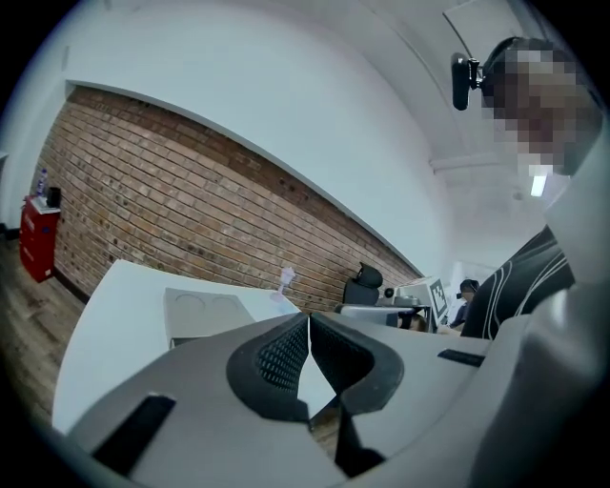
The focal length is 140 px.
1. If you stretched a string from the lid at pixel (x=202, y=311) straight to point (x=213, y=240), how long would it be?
20.3 inches.
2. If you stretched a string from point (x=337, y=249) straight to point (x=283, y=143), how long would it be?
31.8 inches.
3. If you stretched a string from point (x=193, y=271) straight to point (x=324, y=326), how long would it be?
34.9 inches.
